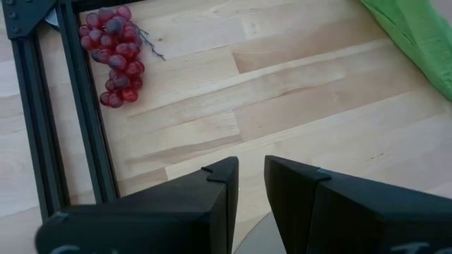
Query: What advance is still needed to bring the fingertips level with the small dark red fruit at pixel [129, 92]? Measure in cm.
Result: 17.0 cm.
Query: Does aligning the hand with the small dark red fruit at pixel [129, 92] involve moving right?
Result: No.
